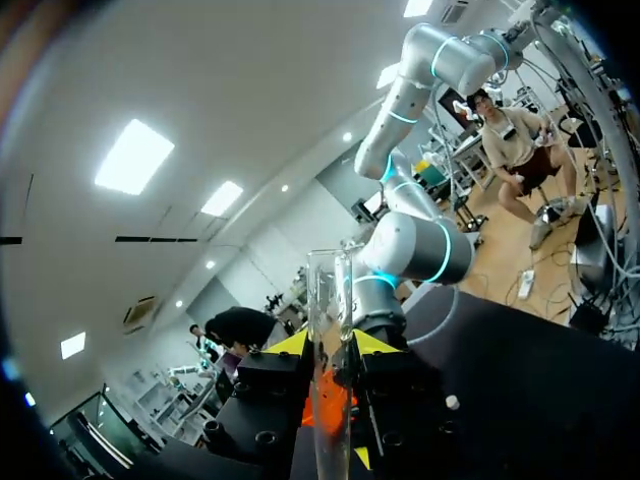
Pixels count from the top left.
What's the z-distance of the spot at (x=449, y=367) from the camera in cm?
31 cm.
Report the depth value at the spot at (x=206, y=184). Answer in cm.
239 cm.
What's the depth to the spot at (x=193, y=208) in cm?
255 cm.
Quick one: depth of the spot at (x=509, y=233) in cm?
148 cm.
